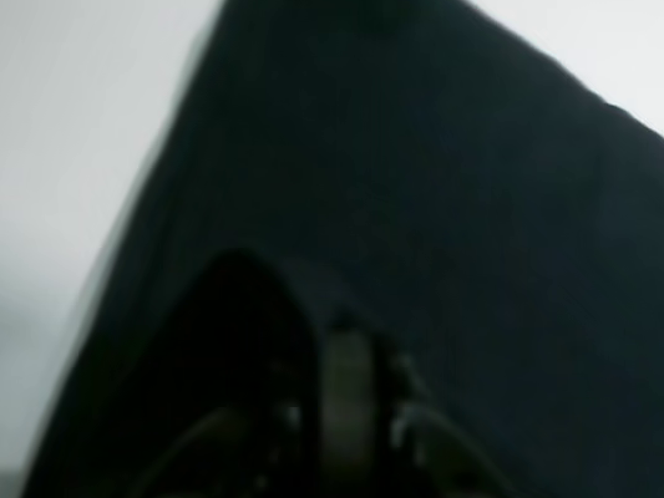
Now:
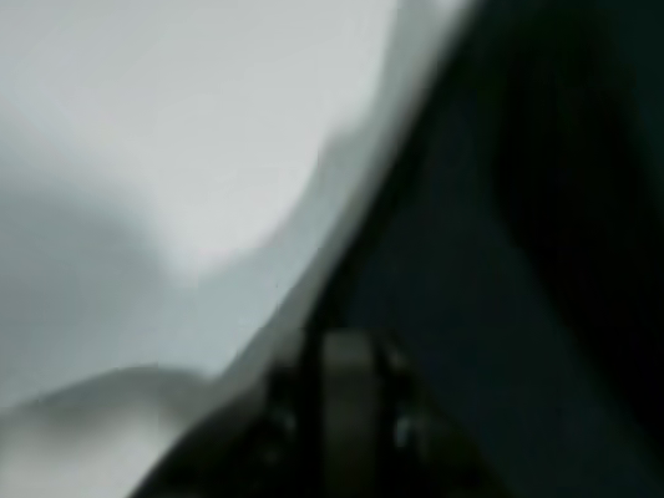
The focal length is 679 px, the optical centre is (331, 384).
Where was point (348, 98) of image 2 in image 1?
[76, 223]
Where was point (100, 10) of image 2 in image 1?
out of view
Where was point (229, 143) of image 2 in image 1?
out of view
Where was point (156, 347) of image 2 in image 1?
out of view
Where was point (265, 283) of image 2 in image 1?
[24, 374]
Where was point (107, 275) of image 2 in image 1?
out of view
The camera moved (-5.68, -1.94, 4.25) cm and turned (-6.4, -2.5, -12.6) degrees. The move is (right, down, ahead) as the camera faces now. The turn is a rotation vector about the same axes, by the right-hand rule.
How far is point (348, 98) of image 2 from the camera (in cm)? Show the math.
In image 1: (76, 223)
Lens distortion: small
Corrected for the turn = (76, 223) rotated by (6.4, 2.5, 12.6) degrees = (151, 93)
Shift in x = 151 − 348 = -197 px
Pixels from centre = 151 − 331 = -180 px
Depth = (focal length × move right − pixels from centre × move ahead) ÷ shift = (679 × (-5.68) − (-180) × 4.25) ÷ (-197) = (-3856.72 − (-765)) ÷ (-197) = -3091.72 ÷ (-197) = 15.7 cm
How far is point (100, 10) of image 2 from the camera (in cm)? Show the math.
In image 1: out of view, so can't triangulate
Depth ≈ 13.3 cm
